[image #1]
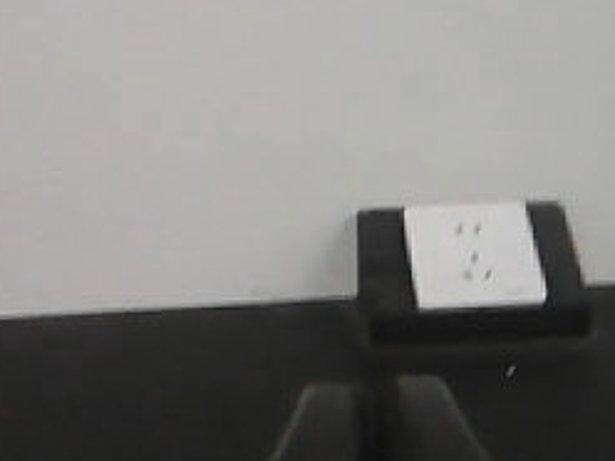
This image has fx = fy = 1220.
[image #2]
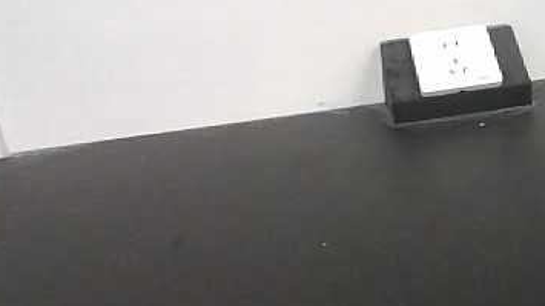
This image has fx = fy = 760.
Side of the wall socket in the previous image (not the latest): right.
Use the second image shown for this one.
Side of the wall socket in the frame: right.
